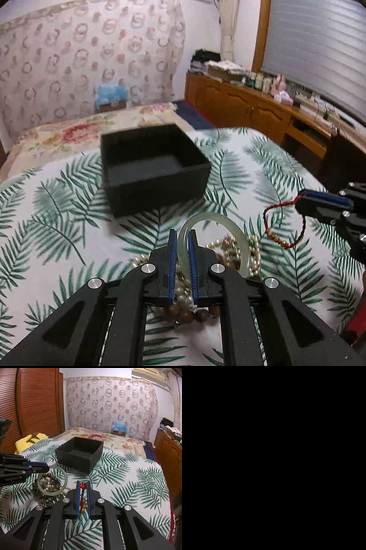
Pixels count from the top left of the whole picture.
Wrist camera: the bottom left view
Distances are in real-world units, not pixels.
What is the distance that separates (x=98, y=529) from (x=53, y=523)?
13.7 cm

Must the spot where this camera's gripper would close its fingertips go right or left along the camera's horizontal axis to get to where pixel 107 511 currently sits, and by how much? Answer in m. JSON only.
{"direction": "right", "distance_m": 0.024}

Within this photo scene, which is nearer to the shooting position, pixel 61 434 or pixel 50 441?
pixel 50 441

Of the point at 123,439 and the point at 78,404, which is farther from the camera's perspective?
the point at 78,404

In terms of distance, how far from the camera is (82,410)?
198.1cm

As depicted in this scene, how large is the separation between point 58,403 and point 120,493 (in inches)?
58.73

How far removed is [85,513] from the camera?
0.529ft

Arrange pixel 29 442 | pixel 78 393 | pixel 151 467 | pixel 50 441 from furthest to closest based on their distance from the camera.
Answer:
1. pixel 78 393
2. pixel 29 442
3. pixel 50 441
4. pixel 151 467

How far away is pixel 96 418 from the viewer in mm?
2005

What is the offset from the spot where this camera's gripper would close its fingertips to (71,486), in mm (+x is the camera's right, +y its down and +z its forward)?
(-42, 32, 92)

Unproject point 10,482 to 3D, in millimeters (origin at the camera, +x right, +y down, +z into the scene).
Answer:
(-120, 35, 84)

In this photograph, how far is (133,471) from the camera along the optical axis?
0.891ft

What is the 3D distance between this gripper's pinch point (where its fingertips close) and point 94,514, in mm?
68

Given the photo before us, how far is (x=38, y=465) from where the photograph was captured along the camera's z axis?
0.517 ft

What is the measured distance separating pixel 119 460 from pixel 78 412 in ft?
7.125

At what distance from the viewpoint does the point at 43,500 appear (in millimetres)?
169

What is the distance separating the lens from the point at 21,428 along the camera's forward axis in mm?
681

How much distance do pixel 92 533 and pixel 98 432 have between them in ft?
4.668

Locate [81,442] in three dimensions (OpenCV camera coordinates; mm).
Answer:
(-40, -69, 355)

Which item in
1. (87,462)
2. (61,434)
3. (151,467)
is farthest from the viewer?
(61,434)

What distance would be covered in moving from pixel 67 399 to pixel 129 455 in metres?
2.360

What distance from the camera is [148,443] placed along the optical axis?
3.937 feet

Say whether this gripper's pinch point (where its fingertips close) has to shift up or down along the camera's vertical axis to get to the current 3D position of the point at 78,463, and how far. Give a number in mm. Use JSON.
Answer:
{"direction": "up", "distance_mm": 28}

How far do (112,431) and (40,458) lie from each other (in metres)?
1.862

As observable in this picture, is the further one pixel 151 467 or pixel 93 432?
pixel 93 432

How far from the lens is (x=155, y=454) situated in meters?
0.943

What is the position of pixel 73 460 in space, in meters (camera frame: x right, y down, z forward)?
(-0.050, 0.003, 0.251)
